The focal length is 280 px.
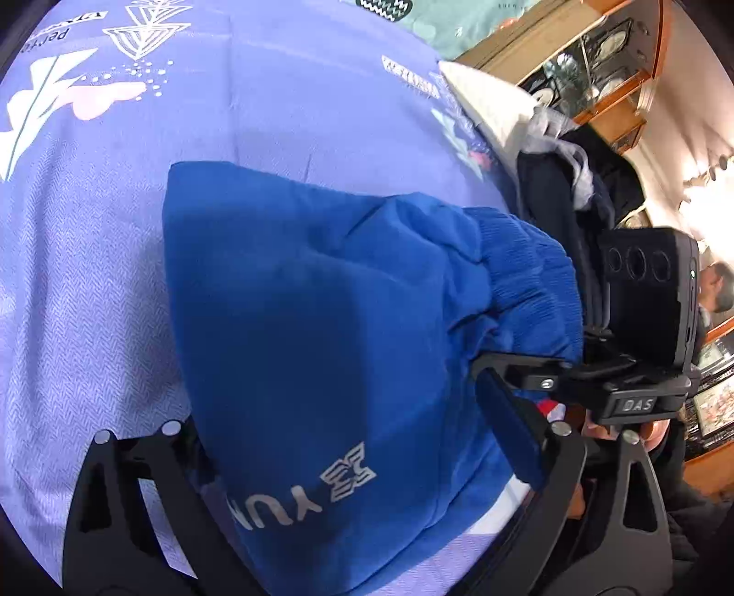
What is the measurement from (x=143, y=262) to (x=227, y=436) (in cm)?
9.8

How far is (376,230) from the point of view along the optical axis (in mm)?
133

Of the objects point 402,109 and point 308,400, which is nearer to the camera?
point 308,400

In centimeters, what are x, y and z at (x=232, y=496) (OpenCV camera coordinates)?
(-4.5, 6.9, 6.8)

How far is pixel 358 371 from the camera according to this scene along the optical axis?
101 millimetres

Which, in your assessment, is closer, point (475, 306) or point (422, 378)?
point (422, 378)

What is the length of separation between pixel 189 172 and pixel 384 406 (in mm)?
128

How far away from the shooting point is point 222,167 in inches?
4.19

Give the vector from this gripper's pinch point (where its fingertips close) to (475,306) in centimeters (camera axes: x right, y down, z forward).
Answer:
(5.5, -2.7, 0.6)

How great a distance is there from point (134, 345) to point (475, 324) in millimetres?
168

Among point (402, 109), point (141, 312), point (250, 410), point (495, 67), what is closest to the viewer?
point (250, 410)

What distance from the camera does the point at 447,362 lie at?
124mm

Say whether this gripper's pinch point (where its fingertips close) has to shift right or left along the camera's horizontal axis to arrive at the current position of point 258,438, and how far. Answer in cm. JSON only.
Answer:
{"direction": "left", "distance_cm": 3.5}

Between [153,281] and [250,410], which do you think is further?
[153,281]

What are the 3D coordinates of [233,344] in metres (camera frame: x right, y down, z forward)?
(-0.044, 0.018, 0.084)

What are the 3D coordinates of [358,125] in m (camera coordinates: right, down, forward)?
(-0.010, -0.174, 0.260)

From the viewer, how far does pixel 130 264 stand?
0.341 ft

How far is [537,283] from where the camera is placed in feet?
0.455

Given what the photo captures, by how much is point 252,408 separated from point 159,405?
0.200ft

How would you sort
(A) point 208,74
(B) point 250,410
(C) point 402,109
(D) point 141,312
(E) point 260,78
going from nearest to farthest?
1. (B) point 250,410
2. (D) point 141,312
3. (A) point 208,74
4. (E) point 260,78
5. (C) point 402,109

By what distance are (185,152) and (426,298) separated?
17.2 cm

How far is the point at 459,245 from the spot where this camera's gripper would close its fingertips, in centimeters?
7.8

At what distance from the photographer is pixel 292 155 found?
19.1cm

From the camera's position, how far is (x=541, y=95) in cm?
99.1

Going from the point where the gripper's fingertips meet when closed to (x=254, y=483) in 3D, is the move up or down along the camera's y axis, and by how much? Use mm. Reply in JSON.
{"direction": "down", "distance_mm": 29}

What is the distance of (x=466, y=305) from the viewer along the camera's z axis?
13.5 centimetres

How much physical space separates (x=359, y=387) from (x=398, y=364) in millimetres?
19
